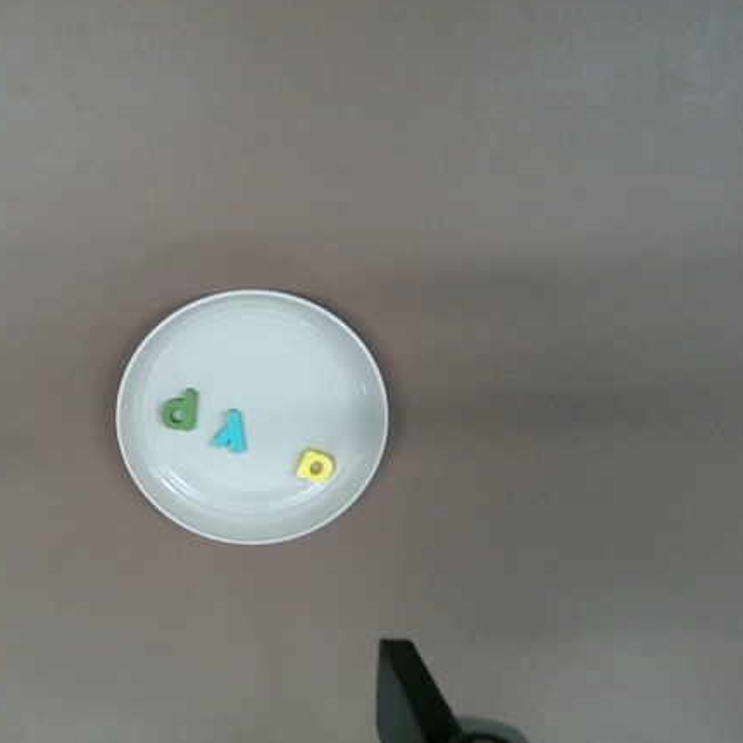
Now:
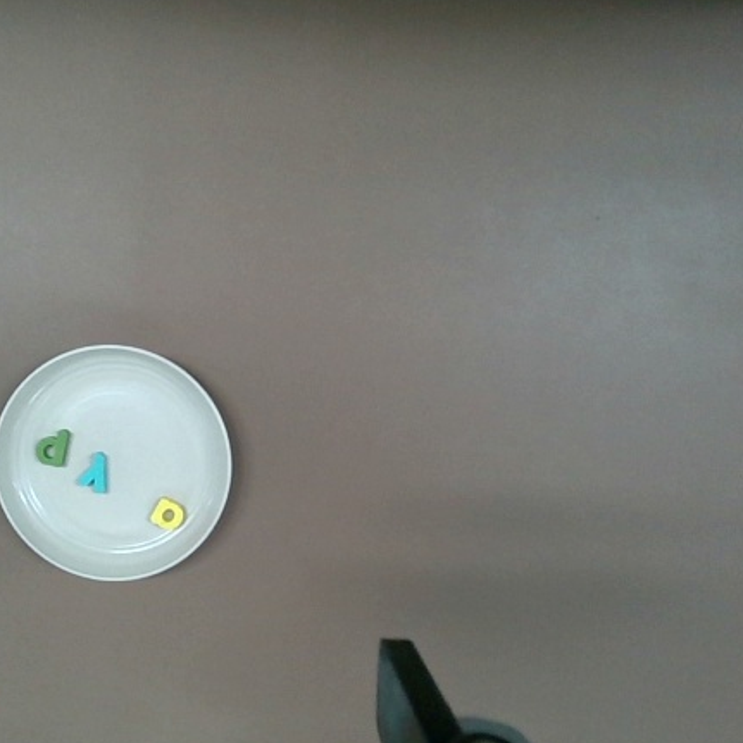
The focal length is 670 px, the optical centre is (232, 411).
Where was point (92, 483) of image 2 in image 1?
[228, 443]
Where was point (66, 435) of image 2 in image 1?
[192, 394]
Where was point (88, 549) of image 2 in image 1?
[232, 511]
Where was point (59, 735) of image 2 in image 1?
[219, 686]
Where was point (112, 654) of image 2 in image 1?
[266, 608]
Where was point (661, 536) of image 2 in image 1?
out of view
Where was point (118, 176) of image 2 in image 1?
[217, 73]
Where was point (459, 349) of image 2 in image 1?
[651, 240]
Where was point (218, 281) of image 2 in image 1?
[353, 193]
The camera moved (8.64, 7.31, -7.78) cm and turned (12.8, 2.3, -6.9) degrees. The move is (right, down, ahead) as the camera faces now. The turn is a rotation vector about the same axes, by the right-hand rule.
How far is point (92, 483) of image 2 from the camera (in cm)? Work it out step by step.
Same point in image 1: (228, 443)
Lens distortion: small
Without the rotation = (228, 443) rotated by (-12.8, -2.3, 6.9) degrees = (187, 595)
Disparity in y = 595 - 483 = 112 px
Pixels from centre = 595 - 411 = 184 px
Depth = (focal length * move down - pixels from centre * move ahead) / disparity = (670 * 7.31 - 184 * (-7.78)) / 112 = (4897.7 - (-1431.52)) / 112 = 6329.22 / 112 = 56.5 cm
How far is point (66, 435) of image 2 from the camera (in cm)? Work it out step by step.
Same point in image 1: (192, 394)
Lens distortion: small
Without the rotation = (192, 394) rotated by (-12.8, -2.3, 6.9) degrees = (157, 539)
Disparity in y = 539 - 435 = 104 px
Pixels from centre = 539 - 411 = 128 px
Depth = (focal length * move down - pixels from centre * move ahead) / disparity = (670 * 7.31 - 128 * (-7.78)) / 104 = (4897.7 - (-995.84)) / 104 = 5893.54 / 104 = 56.7 cm
